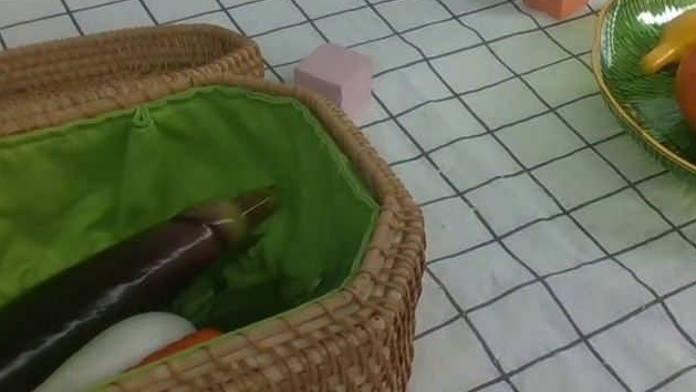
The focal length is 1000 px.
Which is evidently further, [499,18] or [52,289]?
[499,18]

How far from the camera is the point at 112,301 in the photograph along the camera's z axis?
1.394 feet

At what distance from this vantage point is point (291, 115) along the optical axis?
43.2 cm

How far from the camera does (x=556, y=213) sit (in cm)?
55.6

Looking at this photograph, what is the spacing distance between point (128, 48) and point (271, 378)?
0.968 ft

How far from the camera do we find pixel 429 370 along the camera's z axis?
1.581ft

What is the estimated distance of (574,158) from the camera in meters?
0.59

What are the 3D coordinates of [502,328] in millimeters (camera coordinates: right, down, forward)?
(77, 66, 499)

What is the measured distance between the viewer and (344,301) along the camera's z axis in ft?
1.16

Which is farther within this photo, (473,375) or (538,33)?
(538,33)

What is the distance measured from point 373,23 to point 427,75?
0.07m

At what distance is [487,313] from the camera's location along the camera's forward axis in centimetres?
50.6

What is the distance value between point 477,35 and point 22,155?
359mm

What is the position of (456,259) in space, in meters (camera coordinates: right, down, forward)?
(0.058, 0.034, 0.532)

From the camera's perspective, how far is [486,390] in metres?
0.48

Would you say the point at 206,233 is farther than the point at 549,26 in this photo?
No

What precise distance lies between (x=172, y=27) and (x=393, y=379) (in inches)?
11.09

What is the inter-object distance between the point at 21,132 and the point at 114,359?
100 millimetres

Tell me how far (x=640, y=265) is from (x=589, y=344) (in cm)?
6.2

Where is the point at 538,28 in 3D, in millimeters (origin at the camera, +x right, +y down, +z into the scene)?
(134, -118, 693)

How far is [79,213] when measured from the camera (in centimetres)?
45.6
